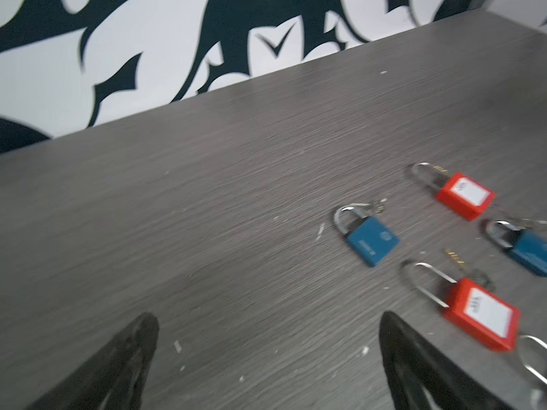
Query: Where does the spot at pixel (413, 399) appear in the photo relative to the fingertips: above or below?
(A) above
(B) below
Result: (B) below
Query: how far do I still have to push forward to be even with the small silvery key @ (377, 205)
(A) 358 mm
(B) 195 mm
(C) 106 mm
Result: (B) 195 mm
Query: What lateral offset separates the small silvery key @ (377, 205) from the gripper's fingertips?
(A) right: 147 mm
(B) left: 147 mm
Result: (A) right: 147 mm
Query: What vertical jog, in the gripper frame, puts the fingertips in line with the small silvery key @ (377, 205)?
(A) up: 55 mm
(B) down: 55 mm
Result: (B) down: 55 mm
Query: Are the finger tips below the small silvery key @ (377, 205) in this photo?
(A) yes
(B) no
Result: (A) yes
